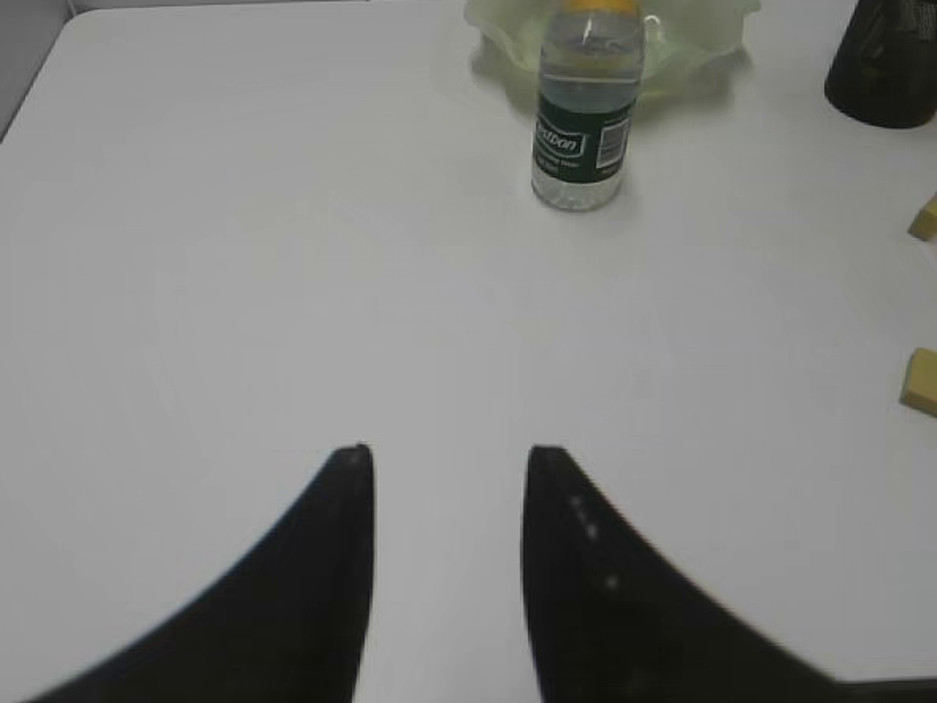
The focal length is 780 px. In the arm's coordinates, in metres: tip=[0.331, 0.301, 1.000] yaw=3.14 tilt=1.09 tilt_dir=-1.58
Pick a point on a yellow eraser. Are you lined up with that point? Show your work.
Yellow eraser: at (921, 376)
Spot straight below the gripper: below the image
Error right in the image ≈ 0.250 m
Error up in the image ≈ 0.178 m
Image right, in the arm's axes = (cos(yaw), sin(yaw)) = (cos(3.14), sin(3.14)) = (-1.000, 0.002)
Image up, in the arm's axes = (-sin(yaw), cos(yaw)) = (-0.002, -1.000)
Move = error right * image right + error up * image up = 0.250 * (-1.000, 0.002) + 0.178 * (-0.002, -1.000) = (-0.250, -0.177) m
New position = tip + move = (0.331, 0.301) + (-0.250, -0.177) = (0.081, 0.124) m
Length of the move = sqrt((-0.250)^2 + (-0.177)^2) = 0.306 m
Lined up (within 0.02 m)? 0.306 >= 0.02, so no
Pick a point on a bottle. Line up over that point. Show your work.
Bottle: at (593, 43)
Spot straight below the gripper: below the image
Error right in the image ≈ 0.085 m
Error up in the image ≈ 0.324 m
Image right, in the arm's axes = (cos(yaw), sin(yaw)) = (cos(3.14), sin(3.14)) = (-1.000, 0.002)
Image up, in the arm's axes = (-sin(yaw), cos(yaw)) = (-0.002, -1.000)
Move = error right * image right + error up * image up = 0.085 * (-1.000, 0.002) + 0.324 * (-0.002, -1.000) = (-0.086, -0.324) m
New position = tip + move = (0.331, 0.301) + (-0.086, -0.324) = (0.245, -0.023) m
Length of the move = sqrt((-0.086)^2 + (-0.324)^2) = 0.335 m
Lined up before moving (within 0.02 m)? 0.335 >= 0.02, so no
